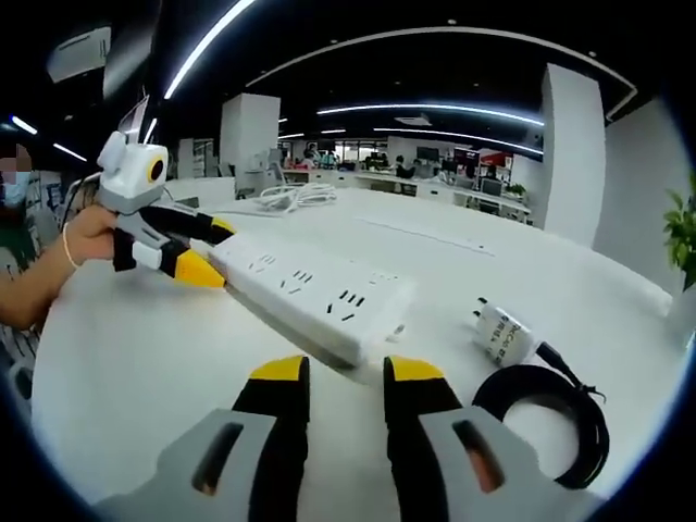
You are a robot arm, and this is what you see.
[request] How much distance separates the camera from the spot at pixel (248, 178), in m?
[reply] That's 3.752 metres.
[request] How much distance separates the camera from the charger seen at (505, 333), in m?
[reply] That's 0.117 metres.
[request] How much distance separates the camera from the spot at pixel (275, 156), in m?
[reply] That's 3.507 metres.
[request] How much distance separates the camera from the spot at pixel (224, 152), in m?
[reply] That's 3.715 metres.
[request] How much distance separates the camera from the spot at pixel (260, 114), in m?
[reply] That's 3.601 metres.
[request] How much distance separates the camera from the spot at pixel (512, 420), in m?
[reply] That's 0.077 metres.
